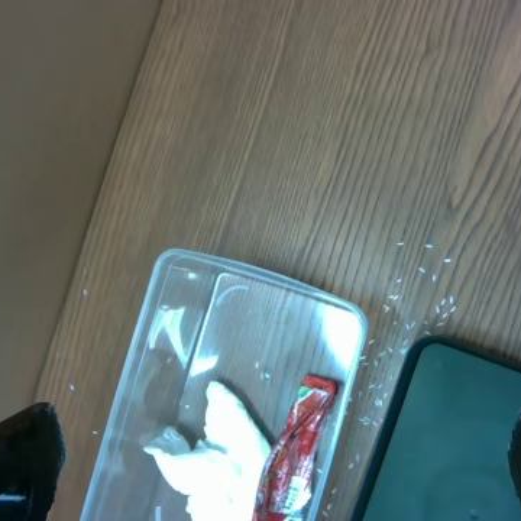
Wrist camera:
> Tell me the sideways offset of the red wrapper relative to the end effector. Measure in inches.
Left: 0.1 in.
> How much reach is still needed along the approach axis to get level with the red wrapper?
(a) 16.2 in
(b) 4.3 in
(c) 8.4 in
(c)
